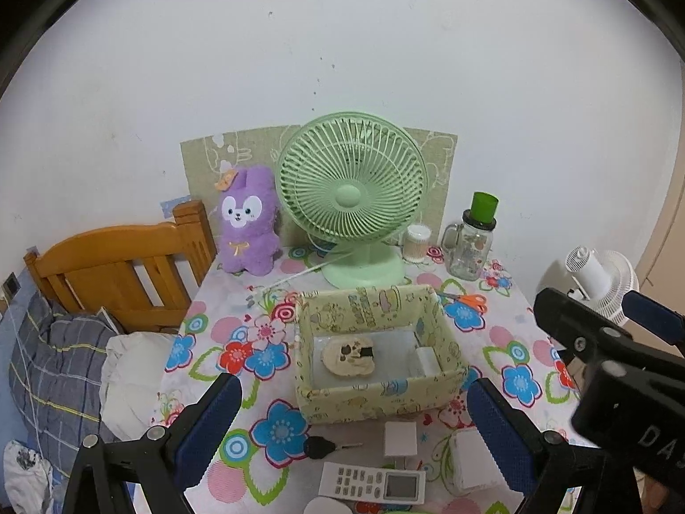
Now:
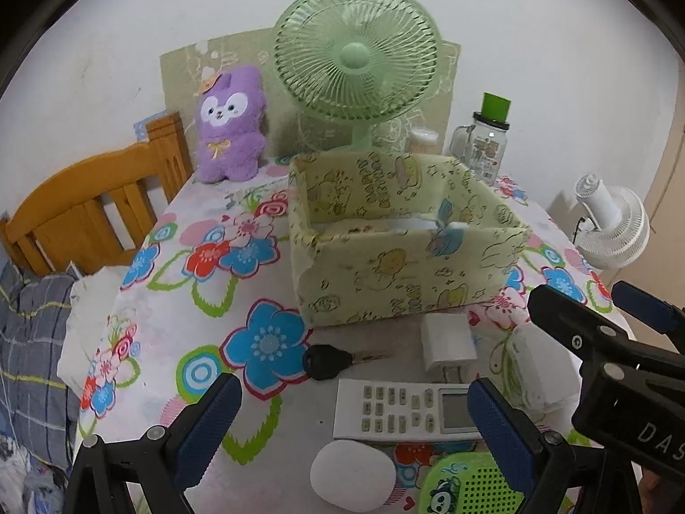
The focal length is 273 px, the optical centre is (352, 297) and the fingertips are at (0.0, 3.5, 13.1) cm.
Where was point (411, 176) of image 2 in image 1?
[393, 303]
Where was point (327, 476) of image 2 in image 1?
out of view
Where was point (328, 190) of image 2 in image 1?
[326, 316]
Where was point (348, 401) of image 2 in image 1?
[328, 475]
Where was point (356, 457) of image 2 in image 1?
[330, 507]
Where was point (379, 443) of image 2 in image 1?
[345, 500]
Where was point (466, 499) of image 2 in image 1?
out of view
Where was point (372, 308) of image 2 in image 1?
[350, 417]
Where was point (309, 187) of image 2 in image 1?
[311, 315]
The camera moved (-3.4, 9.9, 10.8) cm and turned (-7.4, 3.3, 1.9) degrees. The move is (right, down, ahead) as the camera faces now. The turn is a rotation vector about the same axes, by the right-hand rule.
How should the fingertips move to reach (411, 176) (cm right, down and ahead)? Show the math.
Same point in image 1: (393, 303)
Lens distortion: too large to triangulate
Estimated depth ≈ 29.7 cm
Right of the camera ≈ 7.1 cm
Down from the camera ≈ -14.4 cm
From the fingertips = (right, down, depth) - fingertips = (7.1, -14.4, 29.7) - (0.0, 3.5, 13.1) = (7.1, -17.9, 16.6) cm
Is that point where the fingertips would close? no
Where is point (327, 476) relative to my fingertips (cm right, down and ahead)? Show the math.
Same point in image 1: out of view, so can't triangulate
Estimated depth ≈ 14.8 cm
Right of the camera ≈ -1.6 cm
Down from the camera ≈ 11.5 cm
From the fingertips = (right, down, depth) - fingertips = (-1.6, 11.5, 14.8) - (0.0, 3.5, 13.1) = (-1.6, 8.0, 1.7) cm
Is that point where the fingertips would close? no
